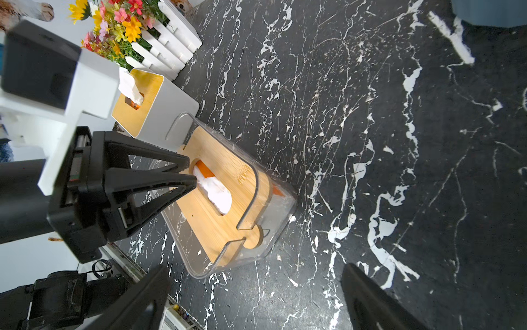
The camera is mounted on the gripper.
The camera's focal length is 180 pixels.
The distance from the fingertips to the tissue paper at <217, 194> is 14.0 cm.
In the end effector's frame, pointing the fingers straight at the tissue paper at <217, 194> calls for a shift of 4.9 cm to the left and 4.1 cm down.
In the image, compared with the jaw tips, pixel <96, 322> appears lower.
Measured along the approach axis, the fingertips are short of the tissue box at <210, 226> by 10.7 cm.
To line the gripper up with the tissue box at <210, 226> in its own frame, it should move 5.6 cm to the left and 7.1 cm down.
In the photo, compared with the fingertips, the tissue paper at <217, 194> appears higher.
